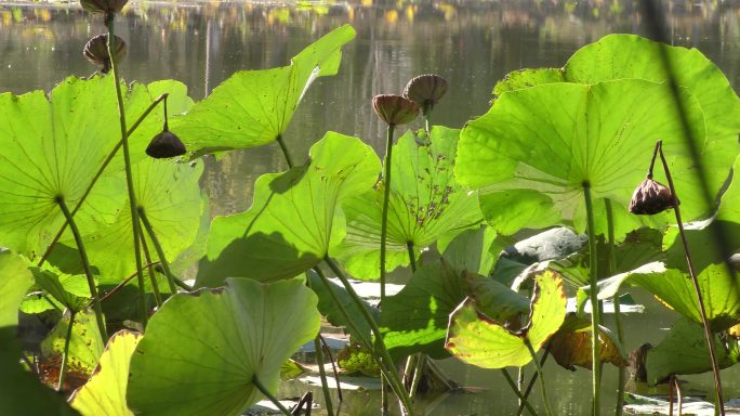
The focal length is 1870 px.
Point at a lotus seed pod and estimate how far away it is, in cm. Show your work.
Position in the image: (395, 108)
Endpoints: (372, 103), (418, 114)
Size in pixels = sqrt((418 - 372)**2 + (114 - 103)**2) = 47 px
Physical size ~ 9.0 cm
Depth = focal length * physical size / size in pixels = 1870 * 9.0 / 47 = 358.1 cm
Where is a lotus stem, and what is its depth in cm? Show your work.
Position in the image: (128, 169)
Endpoints: (110, 13), (145, 325)
Size in pixels = sqrt((145 - 110)**2 + (325 - 13)**2) = 314 px
Physical size ~ 58.6 cm
Depth = focal length * physical size / size in pixels = 1870 * 58.6 / 314 = 349.0 cm
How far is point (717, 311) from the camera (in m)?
3.690
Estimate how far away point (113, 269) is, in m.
4.068
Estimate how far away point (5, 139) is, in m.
3.587
